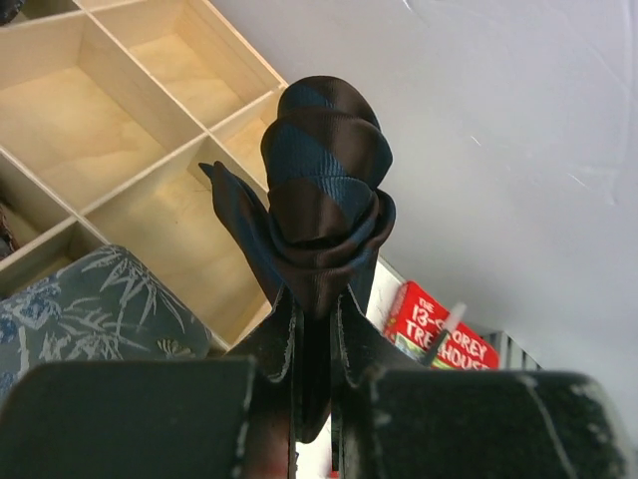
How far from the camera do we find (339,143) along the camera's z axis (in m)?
0.12

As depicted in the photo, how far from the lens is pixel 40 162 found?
246 mm

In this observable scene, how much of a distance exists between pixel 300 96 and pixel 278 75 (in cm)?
24.8

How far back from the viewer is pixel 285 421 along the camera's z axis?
7.5cm

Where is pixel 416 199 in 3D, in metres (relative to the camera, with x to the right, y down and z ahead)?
(0.095, -0.044, 0.407)

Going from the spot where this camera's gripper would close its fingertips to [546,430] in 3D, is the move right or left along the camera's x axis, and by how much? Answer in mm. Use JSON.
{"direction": "right", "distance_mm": 19}

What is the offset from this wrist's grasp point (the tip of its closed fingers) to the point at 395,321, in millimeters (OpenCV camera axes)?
(67, 56, 210)

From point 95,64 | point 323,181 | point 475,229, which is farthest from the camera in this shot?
point 475,229

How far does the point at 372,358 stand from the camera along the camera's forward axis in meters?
0.08

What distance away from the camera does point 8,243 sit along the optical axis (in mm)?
187

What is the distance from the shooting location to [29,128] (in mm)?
250

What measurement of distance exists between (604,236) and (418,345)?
0.20m

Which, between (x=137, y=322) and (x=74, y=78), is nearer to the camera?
(x=137, y=322)

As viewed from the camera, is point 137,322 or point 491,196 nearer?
point 137,322

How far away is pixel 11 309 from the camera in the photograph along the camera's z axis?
0.440ft

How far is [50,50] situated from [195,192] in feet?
0.42

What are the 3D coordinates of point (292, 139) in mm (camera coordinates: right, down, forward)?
(-10, -32, 123)

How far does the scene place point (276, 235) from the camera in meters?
0.12

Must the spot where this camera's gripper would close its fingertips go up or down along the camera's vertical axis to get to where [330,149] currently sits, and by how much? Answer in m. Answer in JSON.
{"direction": "up", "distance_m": 0.047}

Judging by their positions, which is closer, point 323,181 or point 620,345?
point 323,181

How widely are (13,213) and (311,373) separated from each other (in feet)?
0.70

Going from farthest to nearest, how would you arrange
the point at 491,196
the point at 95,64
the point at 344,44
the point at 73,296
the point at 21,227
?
the point at 491,196, the point at 344,44, the point at 95,64, the point at 21,227, the point at 73,296

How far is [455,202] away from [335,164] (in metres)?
0.30

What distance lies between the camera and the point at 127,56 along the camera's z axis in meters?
0.27

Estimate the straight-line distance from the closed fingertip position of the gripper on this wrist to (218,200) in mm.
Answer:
53

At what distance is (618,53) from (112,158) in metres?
0.36

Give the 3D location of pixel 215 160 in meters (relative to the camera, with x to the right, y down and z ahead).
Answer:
(-0.081, -0.060, 0.289)
